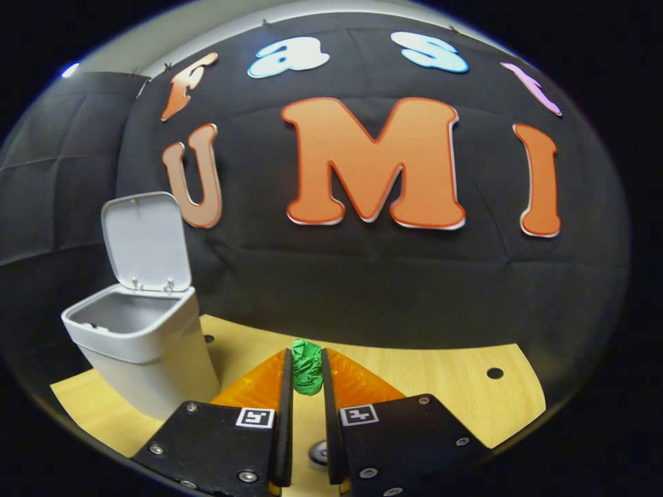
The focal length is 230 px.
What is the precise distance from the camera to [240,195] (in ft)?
1.573

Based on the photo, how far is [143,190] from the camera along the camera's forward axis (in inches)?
22.28

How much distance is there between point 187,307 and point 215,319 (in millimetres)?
440

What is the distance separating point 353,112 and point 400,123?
0.316 ft

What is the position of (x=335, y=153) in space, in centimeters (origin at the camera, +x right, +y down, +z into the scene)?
(1.4, -21.5, 40.4)

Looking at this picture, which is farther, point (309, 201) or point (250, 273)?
point (250, 273)

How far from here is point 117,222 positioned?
25.3 cm

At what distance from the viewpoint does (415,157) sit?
1.217 ft

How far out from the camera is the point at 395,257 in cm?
44.7

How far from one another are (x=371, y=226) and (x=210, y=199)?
40.2 cm

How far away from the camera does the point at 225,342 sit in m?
0.530

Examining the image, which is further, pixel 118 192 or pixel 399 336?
pixel 118 192

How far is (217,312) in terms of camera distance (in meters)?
0.628

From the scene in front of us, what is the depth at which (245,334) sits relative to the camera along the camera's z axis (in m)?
0.583

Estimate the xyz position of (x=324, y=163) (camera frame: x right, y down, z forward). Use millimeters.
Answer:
(-8, -194, 416)

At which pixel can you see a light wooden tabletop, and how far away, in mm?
(442,379), 395 mm

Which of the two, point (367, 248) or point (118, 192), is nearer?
point (367, 248)

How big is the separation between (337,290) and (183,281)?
332mm
